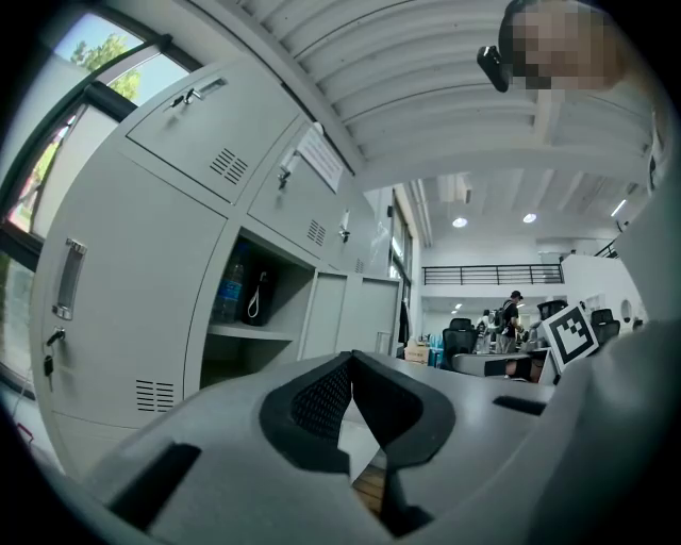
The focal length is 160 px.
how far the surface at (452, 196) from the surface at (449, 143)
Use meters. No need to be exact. 3.85 m
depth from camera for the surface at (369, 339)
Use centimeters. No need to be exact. 40 cm
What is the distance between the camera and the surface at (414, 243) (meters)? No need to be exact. 5.72 m
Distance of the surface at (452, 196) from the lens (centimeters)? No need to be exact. 398 cm
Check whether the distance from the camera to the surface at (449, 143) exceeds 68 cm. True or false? true
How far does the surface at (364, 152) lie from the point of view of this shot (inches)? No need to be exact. 59 in
